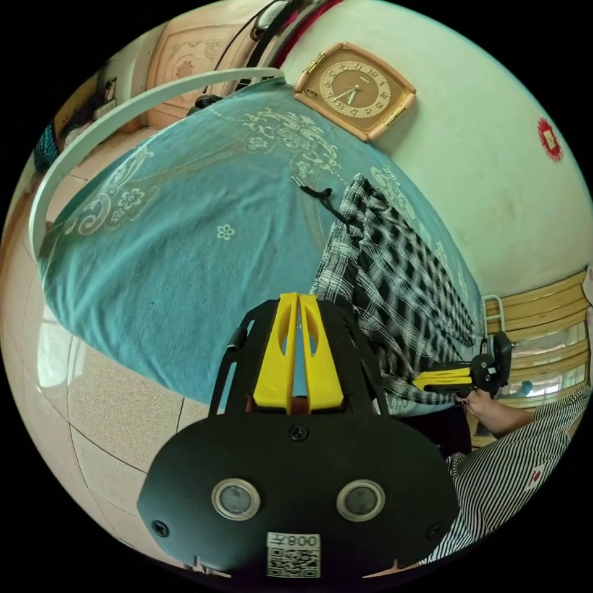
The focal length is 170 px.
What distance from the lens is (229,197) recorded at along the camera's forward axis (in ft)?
0.662

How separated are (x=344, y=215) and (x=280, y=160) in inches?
6.35

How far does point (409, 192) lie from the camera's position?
20.89 inches

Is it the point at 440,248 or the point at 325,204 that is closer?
the point at 325,204

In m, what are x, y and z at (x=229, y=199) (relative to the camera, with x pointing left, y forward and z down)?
(0.095, 0.202, -0.140)

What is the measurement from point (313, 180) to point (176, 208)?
0.246m

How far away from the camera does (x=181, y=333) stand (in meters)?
0.153

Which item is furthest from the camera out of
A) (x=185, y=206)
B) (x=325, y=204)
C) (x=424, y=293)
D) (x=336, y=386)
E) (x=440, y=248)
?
(x=440, y=248)

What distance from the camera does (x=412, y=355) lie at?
0.326 metres

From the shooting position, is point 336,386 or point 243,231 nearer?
point 336,386

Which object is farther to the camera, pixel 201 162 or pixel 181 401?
pixel 181 401

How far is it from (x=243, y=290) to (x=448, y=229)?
1.175 m

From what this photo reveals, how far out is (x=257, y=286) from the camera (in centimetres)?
20.0

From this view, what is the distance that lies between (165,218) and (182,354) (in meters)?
0.162

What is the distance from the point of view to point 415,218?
491 mm

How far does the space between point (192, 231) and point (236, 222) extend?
5.8cm

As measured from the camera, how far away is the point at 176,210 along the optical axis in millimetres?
167

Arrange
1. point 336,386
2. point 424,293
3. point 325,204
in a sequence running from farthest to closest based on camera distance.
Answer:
point 424,293 > point 325,204 > point 336,386

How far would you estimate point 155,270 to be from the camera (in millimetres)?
149

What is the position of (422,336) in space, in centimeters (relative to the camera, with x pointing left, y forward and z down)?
(-30.5, 36.0, 8.3)

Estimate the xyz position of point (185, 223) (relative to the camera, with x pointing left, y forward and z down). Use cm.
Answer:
(13.7, 17.0, -9.4)

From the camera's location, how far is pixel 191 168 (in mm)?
181

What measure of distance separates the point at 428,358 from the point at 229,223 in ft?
1.712
